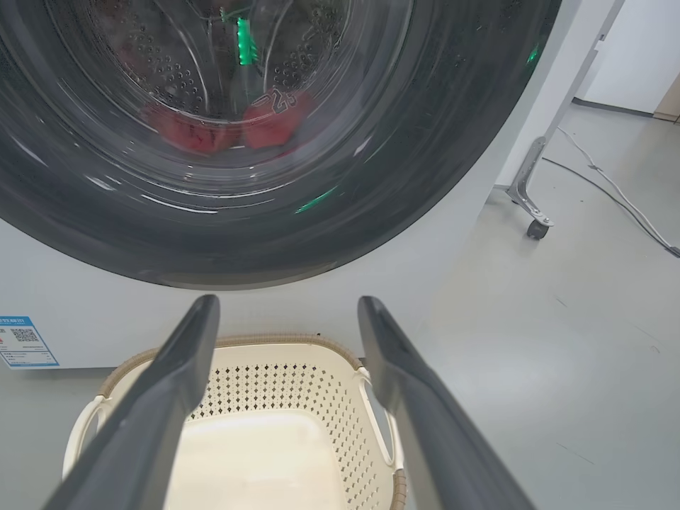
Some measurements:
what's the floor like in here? it's a smooth, slightly shiny grey floor.
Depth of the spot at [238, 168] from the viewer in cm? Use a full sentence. The distance between the camera and the spot at [238, 168] comes out to 33.7 cm.
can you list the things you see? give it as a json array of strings ["front-loading washing machine", "red fabric inside the machine", "cream basket", "blue and white label", "caster wheel", "cables on the floor", "gripper fingers"]
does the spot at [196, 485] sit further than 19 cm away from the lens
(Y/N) Y.
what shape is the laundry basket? it's roughly rectangular with rounded corners.
